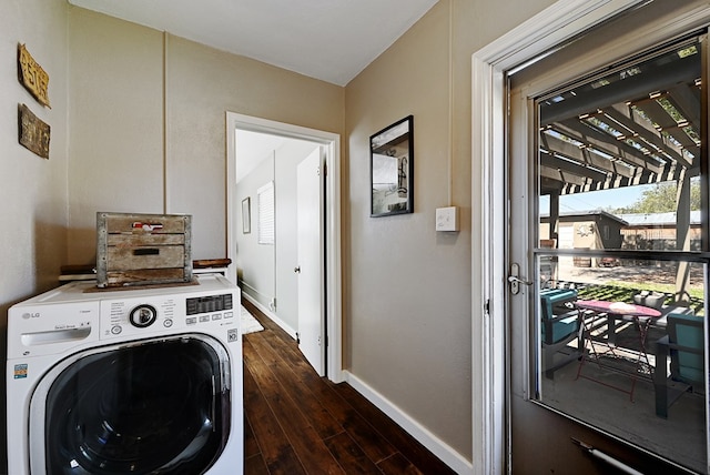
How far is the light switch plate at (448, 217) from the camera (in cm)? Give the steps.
Edges: (446, 206), (446, 232)
True size ≈ 13.1 cm
Size in the image = 232 - 206 = 26 px
Focal length ≈ 290 px
Distance = focal length * true size / size in the image = 290 * 13.1 / 26 = 146.1 cm
